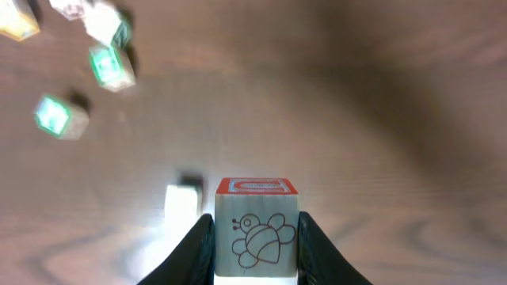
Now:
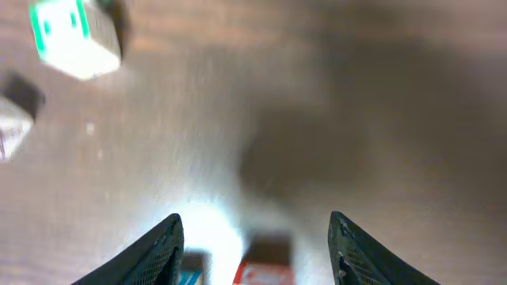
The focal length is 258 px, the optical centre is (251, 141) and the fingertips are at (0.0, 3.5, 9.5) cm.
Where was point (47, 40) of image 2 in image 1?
[102, 75]
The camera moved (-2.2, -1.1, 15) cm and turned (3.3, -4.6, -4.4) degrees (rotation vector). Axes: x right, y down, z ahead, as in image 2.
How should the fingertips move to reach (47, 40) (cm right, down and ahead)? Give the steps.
Same point in image 1: (102, 75)
Lens distortion: small
Corrected for the turn = (102, 75) rotated by (-3.3, 4.6, 4.4) degrees = (135, 83)
Disparity in x = 135 - 47 = 88 px
Pixels from centre = 135 - 251 = -116 px
Depth = (focal length * move right - pixels from centre * move ahead) / disparity = (258 * (-2.2) - (-116) * 15) / 88 = (-567.6 - (-1740)) / 88 = 1172.4 / 88 = 13.3 cm
Right of the camera = (x - centre x) * depth / focal length = (47 - 251) * 13.3 / 258 = -10.5 cm
Down from the camera = (y - centre y) * depth / focal length = (40 - 141) * 13.3 / 258 = -5.2 cm
Offset = (right, down, depth) - fingertips = (-10.5, -5.2, 13.3) - (0.0, 3.5, 9.5) = (-10.5, -8.7, 3.8) cm
Is that point where the fingertips would close? no
